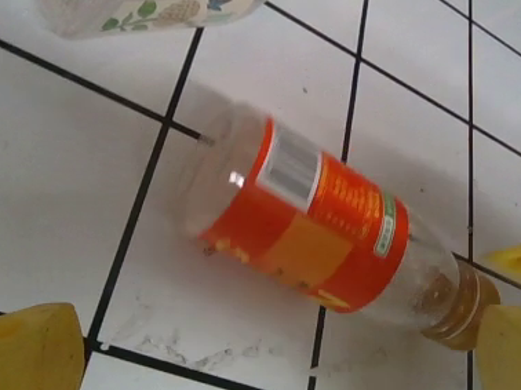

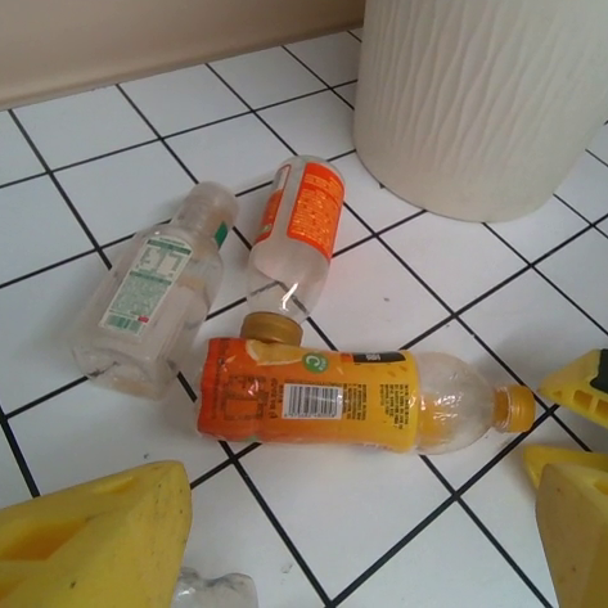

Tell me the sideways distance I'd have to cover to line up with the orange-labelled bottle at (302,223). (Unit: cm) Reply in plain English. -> Roughly 4.1 cm left for the orange-labelled bottle at (302,223).
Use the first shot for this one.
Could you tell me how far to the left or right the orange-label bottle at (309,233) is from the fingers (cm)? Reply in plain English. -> Maybe 1.2 cm right.
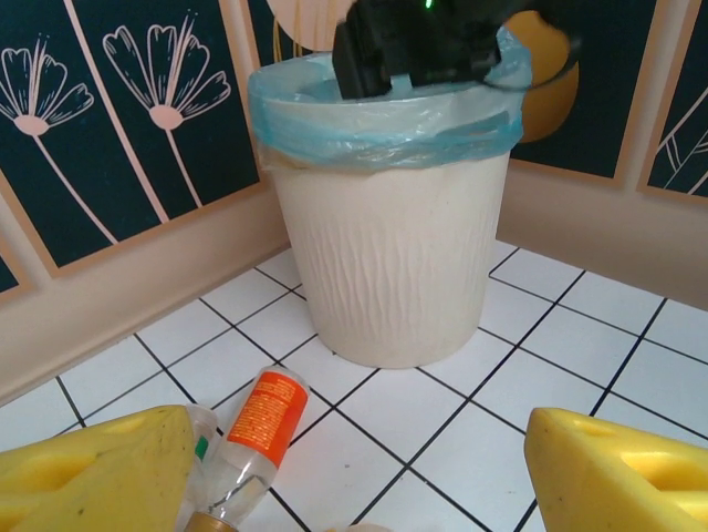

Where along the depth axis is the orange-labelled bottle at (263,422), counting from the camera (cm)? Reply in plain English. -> It's roughly 38.7 cm from the lens.
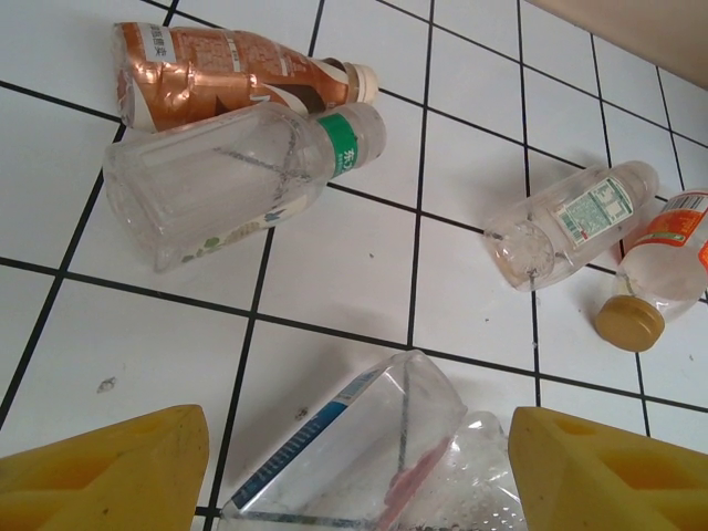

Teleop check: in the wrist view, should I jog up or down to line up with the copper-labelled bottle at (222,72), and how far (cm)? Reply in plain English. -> Estimate: 6.3 cm up.
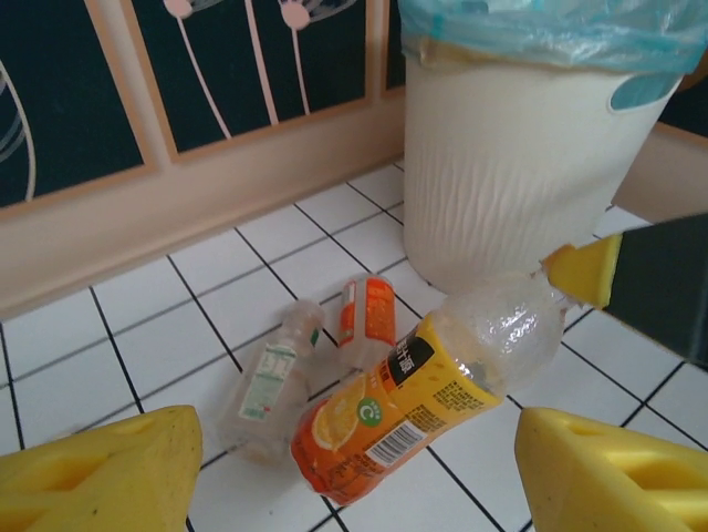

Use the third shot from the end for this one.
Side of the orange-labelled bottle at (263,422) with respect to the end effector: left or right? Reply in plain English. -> The orange-labelled bottle at (263,422)? left.
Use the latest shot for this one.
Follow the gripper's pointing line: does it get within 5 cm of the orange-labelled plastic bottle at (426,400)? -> no
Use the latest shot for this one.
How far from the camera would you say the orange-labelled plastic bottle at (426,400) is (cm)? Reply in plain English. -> That's 22.9 cm.
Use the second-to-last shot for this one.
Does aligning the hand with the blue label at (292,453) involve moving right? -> no
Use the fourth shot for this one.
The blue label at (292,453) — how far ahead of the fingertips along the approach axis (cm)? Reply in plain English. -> 6.9 cm in the pointing direction.
